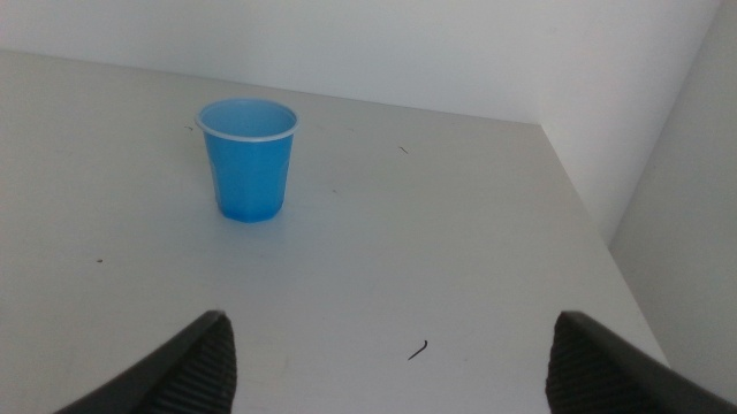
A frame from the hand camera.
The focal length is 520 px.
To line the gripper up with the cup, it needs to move 9.9cm left.
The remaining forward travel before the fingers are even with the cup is 29.4cm.
